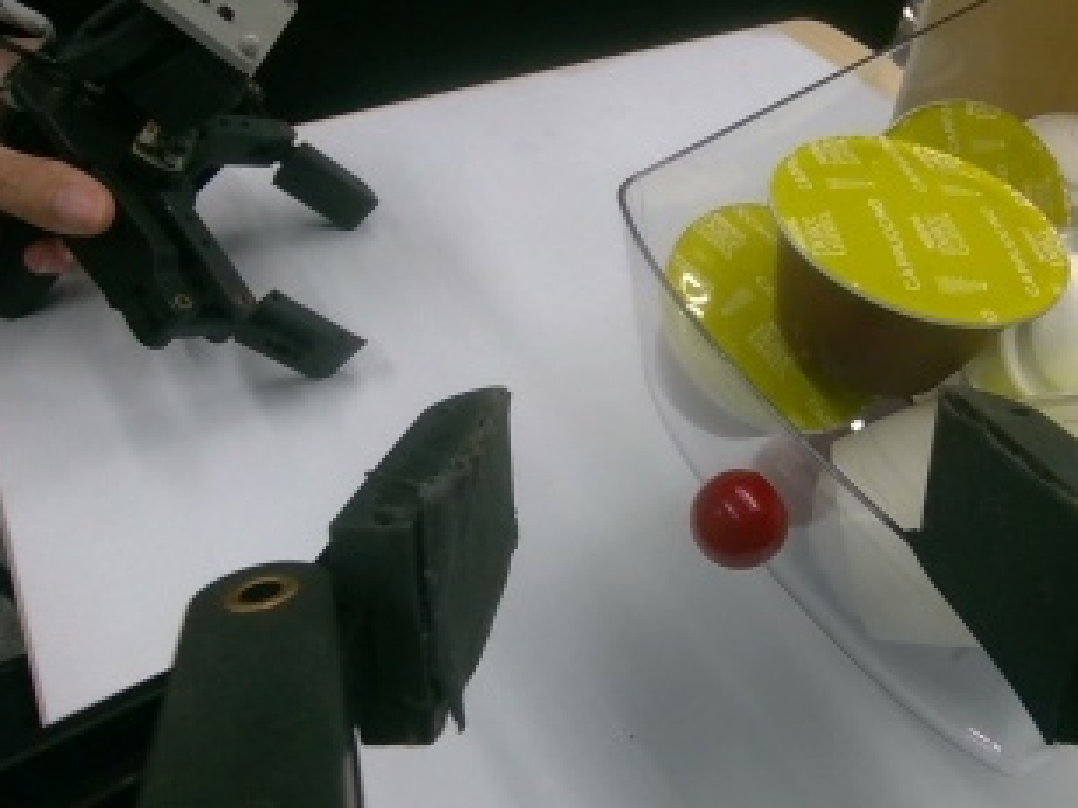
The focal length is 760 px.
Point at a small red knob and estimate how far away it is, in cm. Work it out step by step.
Pixel: (740, 515)
Opposite edges: (691, 519), (789, 519)
Size in pixels = 789 - 691 = 98 px
Real size ≈ 1.7 cm
Depth = focal length * real size / size in pixels = 760 * 1.7 / 98 = 13.2 cm
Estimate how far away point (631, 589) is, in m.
0.249
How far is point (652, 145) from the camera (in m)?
0.427
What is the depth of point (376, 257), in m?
0.342
